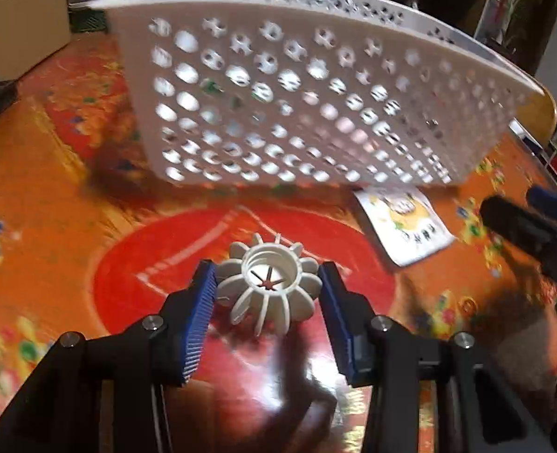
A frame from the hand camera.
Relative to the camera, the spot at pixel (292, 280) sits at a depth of 0.111m.
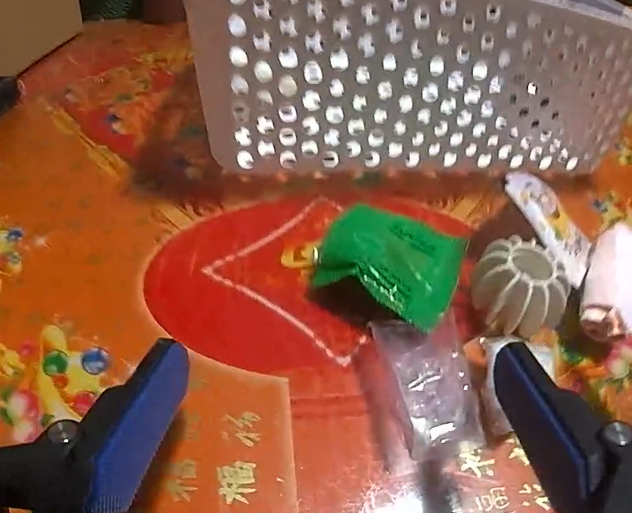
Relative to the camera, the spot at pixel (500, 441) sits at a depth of 0.140m.
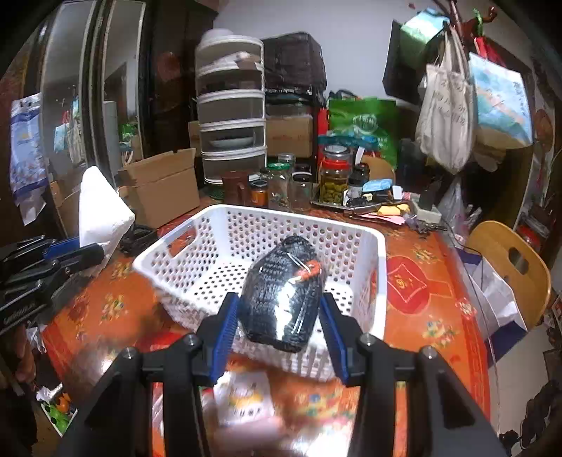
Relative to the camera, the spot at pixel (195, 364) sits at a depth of 0.062m.
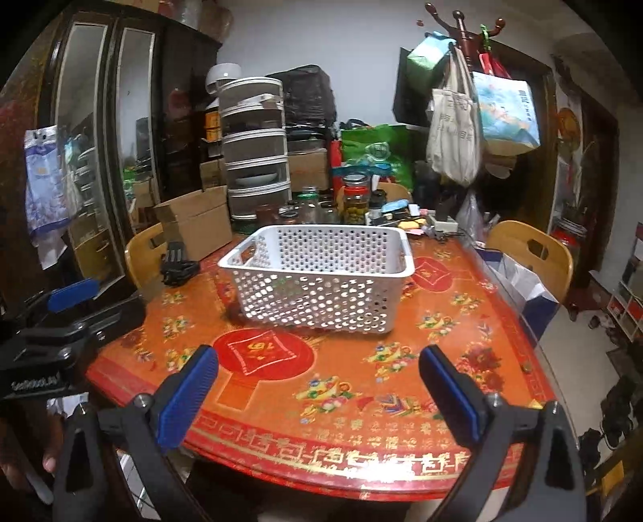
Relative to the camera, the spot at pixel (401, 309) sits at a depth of 0.448m.
